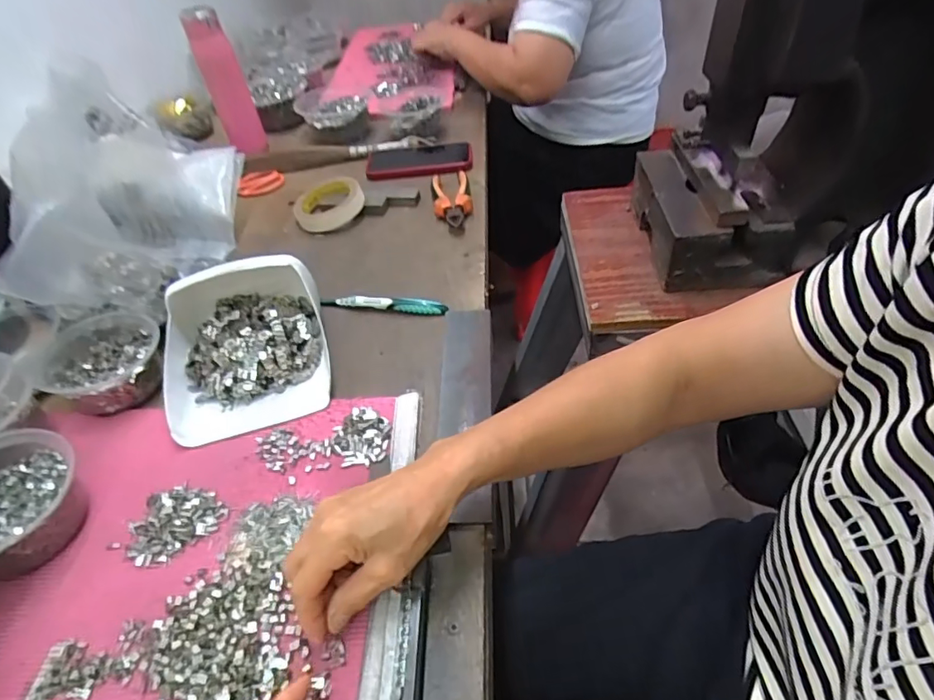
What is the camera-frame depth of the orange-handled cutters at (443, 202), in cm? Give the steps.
Edges: (458, 172), (458, 229)
Physical size parallel to the image plane ≈ 8.2 cm
Size in pixels = 229 − 172 = 57 px
Focal length ≈ 530 px
Distance from the camera = focal length × physical size ÷ size in pixels = 530 × 8.2 ÷ 57 = 76.2 cm
